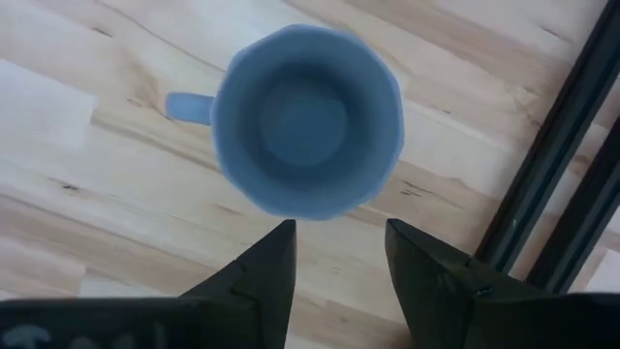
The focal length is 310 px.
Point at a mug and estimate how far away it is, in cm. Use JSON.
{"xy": [302, 112], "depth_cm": 23.2}
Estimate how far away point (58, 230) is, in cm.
24.5
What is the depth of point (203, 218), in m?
0.249
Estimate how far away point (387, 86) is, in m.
0.150
